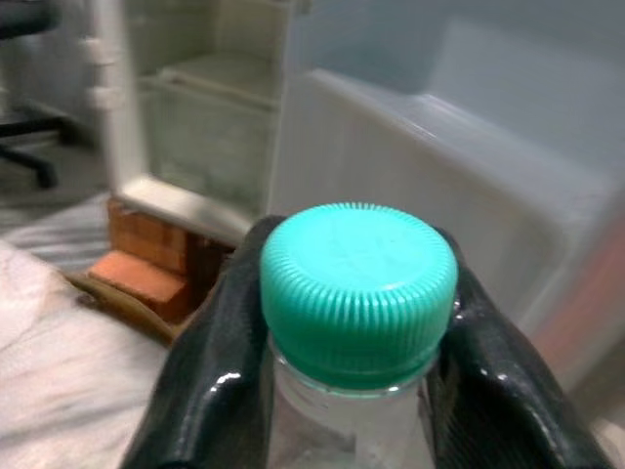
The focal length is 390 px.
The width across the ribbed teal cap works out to 1.2 inches.
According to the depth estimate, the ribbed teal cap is 2.3 inches from the camera.
